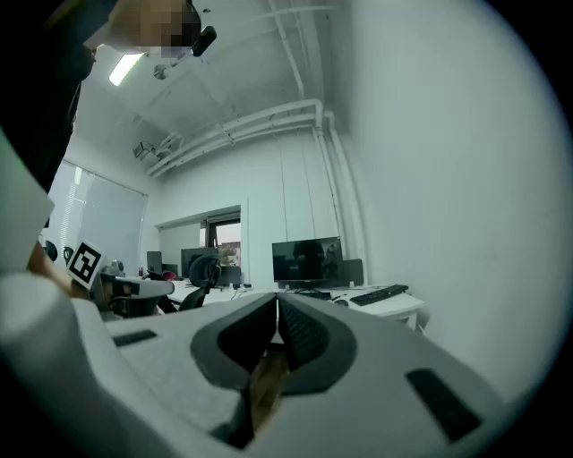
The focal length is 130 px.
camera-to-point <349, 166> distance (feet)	4.8
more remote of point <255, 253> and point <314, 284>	point <255, 253>
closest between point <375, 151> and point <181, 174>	point <375, 151>
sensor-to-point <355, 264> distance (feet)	3.7
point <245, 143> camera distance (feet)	6.3
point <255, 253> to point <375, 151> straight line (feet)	5.4
